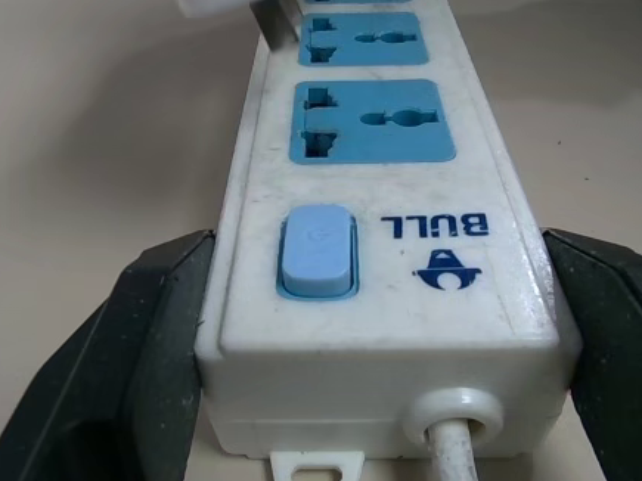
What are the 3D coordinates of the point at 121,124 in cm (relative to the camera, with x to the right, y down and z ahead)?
(-6.3, -3.7, 18.3)

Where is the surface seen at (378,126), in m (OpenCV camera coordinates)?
(0.012, -0.024, 0.121)

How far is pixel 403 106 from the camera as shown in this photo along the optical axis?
0.409 feet

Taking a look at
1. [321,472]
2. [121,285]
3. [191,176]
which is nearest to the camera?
[121,285]

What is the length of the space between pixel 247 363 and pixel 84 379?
0.081ft

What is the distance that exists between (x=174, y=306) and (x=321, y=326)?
21 millimetres

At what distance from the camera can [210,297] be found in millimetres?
92

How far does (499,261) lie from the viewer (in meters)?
0.092

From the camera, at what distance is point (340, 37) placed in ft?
0.502

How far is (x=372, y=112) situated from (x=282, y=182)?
0.030 metres

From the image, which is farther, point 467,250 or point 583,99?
point 583,99

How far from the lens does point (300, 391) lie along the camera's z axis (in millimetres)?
89

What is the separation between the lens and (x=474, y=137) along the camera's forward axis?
11.7 cm

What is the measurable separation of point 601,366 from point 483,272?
0.021 metres

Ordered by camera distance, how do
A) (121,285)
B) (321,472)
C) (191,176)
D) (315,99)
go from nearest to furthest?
(121,285), (321,472), (315,99), (191,176)

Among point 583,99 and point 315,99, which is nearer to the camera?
point 315,99

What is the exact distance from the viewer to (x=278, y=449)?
0.103 metres

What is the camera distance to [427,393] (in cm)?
9.0

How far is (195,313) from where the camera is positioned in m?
0.088

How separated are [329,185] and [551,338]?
46 millimetres

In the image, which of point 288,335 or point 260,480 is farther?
point 260,480

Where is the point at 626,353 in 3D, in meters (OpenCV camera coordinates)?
(0.038, 0.014, 0.073)
